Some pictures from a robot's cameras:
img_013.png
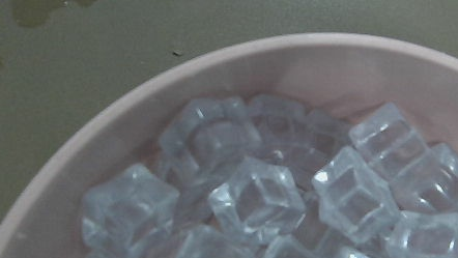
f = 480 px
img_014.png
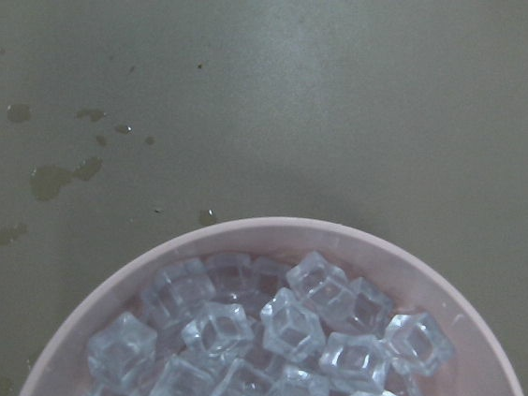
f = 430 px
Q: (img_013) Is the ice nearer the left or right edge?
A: right
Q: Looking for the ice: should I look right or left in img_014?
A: left
